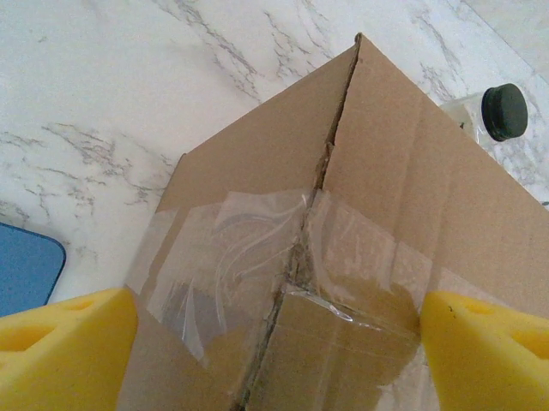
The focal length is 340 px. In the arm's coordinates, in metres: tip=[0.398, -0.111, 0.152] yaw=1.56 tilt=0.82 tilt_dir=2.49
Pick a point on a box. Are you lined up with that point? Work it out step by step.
Box: pixel (305, 229)
Where the gripper would land, going straight down: (276, 308)
Offset right in the picture ~ -0.007 m, after correcting for the viewing angle (in raw pixels, the point is right of the landing spot)
Offset up in the picture ~ 0.022 m
Picture right, in the arm's axes = (cos(yaw), sin(yaw)) = (cos(1.56), sin(1.56)) = (0.011, 1.000)
Picture up, in the arm's axes = (-sin(yaw), cos(yaw)) = (-1.000, 0.011)
Move = offset right * picture right + offset up * picture up = -0.007 * (0.011, 1.000) + 0.022 * (-1.000, 0.011) = (-0.022, -0.007) m
Goal = tip + move = (0.398, -0.111) + (-0.022, -0.007) = (0.376, -0.118) m
Distance to move = sqrt((-0.022)**2 + (-0.007)**2) = 0.023 m
Lined up (within 0.02 m)? 0.023 >= 0.02, so no
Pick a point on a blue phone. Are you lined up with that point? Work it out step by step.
Blue phone: pixel (33, 259)
Where the gripper would land, going straight down: (276, 308)
Offset right in the picture ~ -0.067 m
Offset up in the picture ~ 0.009 m
Picture right, in the arm's axes = (cos(yaw), sin(yaw)) = (cos(1.56), sin(1.56)) = (0.011, 1.000)
Picture up, in the arm's axes = (-sin(yaw), cos(yaw)) = (-1.000, 0.011)
Move = offset right * picture right + offset up * picture up = -0.067 * (0.011, 1.000) + 0.009 * (-1.000, 0.011) = (-0.010, -0.067) m
Goal = tip + move = (0.398, -0.111) + (-0.010, -0.067) = (0.388, -0.178) m
Distance to move = sqrt((-0.010)**2 + (-0.067)**2) = 0.068 m
Lined up (within 0.02 m)? 0.068 >= 0.02, so no
